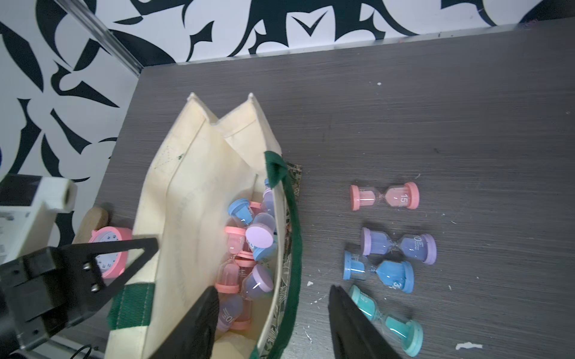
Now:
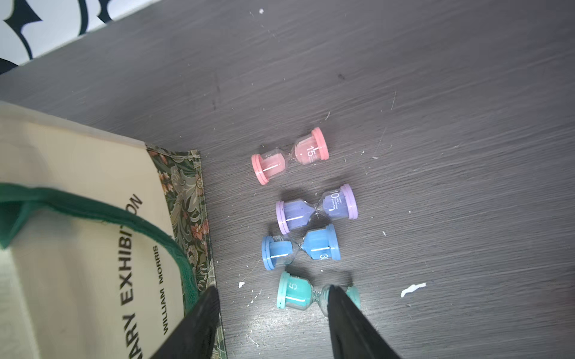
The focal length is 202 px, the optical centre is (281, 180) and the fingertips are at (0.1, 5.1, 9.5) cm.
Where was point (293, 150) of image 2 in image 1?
[385, 193]
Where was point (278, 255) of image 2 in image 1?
[357, 270]
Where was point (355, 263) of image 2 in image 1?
[418, 303]
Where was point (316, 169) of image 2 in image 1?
[398, 214]
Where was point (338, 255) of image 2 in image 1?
[410, 289]
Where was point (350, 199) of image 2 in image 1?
[432, 247]
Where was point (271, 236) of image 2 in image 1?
[350, 253]
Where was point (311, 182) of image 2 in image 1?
[392, 223]
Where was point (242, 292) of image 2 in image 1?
[309, 290]
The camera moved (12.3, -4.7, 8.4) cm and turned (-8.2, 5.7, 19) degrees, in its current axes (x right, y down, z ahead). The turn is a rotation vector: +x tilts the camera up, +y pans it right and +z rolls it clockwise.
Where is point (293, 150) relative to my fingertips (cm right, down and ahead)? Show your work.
Same point in image 1: (385, 193)
Lens distortion: small
Without the rotation = (385, 193) rotated by (8.2, -5.7, -19) degrees = (356, 134)
Parallax in x = 356 − 293 = 63 px
Pixels from centre = 356 − 281 = 75 px
Depth = (focal length × move right − pixels from centre × move ahead) ÷ parallax = (202 × 12.3 − 75 × 8.4) ÷ 63 = (2484.6 − 630) ÷ 63 = 1854.6 ÷ 63 = 29.4 cm
Right of the camera ≈ 1.9 cm
Down from the camera ≈ -4.0 cm
Offset = (right, down, depth) − fingertips = (1.9, -4.0, 29.4) − (0.1, 5.1, 9.5) = (1.8, -9.1, 19.9) cm
Is that point where the fingertips would close? no
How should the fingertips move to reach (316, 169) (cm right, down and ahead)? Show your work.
Same point in image 1: (398, 214)
Lens distortion: small
Without the rotation = (398, 214) rotated by (8.2, -5.7, -19) degrees = (373, 150)
Parallax in x = 373 − 316 = 57 px
Pixels from centre = 373 − 281 = 92 px
Depth = (focal length × move right − pixels from centre × move ahead) ÷ parallax = (202 × 12.3 − 92 × 8.4) ÷ 57 = (2484.6 − 772.8) ÷ 57 = 1711.8 ÷ 57 = 30.0 cm
Right of the camera ≈ 5.3 cm
Down from the camera ≈ -1.4 cm
Offset = (right, down, depth) − fingertips = (5.3, -1.4, 30.0) − (0.1, 5.1, 9.5) = (5.2, -6.5, 20.5) cm
Is that point where the fingertips would close? no
